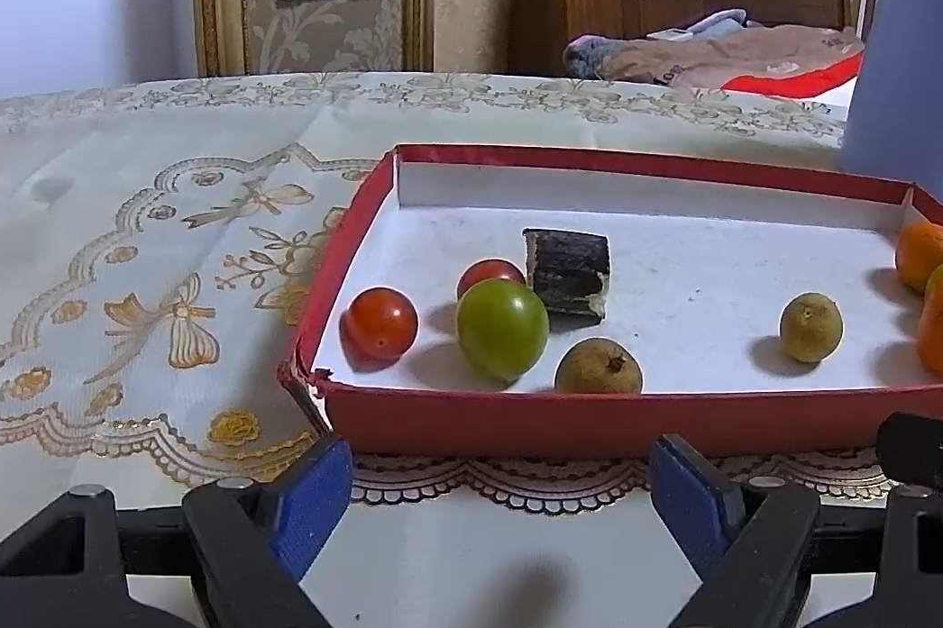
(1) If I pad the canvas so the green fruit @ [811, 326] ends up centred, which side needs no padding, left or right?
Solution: Left.
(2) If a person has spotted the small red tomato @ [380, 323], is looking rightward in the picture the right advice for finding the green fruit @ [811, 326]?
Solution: Yes.
